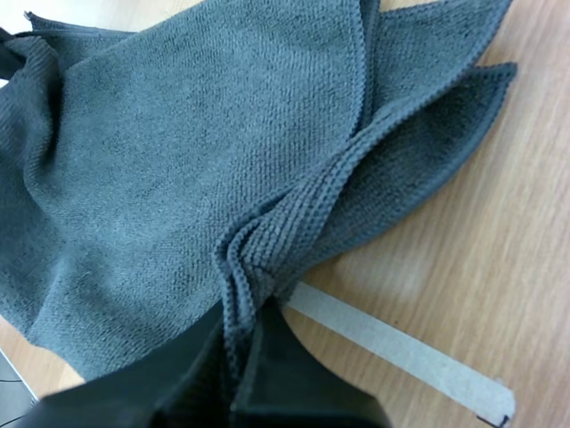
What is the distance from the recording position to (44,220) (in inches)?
8.37

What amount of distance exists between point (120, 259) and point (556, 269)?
0.18 m

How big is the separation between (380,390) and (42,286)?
194 millimetres

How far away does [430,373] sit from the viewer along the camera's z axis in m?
0.12

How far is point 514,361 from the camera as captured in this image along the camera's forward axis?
0.11m

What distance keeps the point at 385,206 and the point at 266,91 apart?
71mm

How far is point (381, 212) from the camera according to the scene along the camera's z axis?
0.12 m

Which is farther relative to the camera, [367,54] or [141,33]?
[141,33]

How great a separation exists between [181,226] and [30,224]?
0.426 feet

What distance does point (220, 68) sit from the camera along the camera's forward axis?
0.16 metres

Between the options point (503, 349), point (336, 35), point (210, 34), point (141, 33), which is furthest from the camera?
point (141, 33)

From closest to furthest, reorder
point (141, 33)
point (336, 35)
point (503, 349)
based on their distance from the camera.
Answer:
point (503, 349), point (336, 35), point (141, 33)

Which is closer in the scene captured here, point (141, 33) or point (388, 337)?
point (388, 337)

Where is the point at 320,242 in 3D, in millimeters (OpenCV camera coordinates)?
(11, 9, 123)

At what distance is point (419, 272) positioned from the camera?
0.12 meters

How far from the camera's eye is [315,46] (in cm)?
13.9

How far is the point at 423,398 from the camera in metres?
0.12

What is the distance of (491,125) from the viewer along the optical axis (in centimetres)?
11.4

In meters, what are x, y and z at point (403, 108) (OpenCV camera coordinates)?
(0.037, -0.035, 0.111)

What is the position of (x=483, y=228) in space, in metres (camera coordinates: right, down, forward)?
(0.066, 0.004, 0.116)

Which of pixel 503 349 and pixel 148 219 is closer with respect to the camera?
pixel 503 349

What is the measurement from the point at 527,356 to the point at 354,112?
98 mm
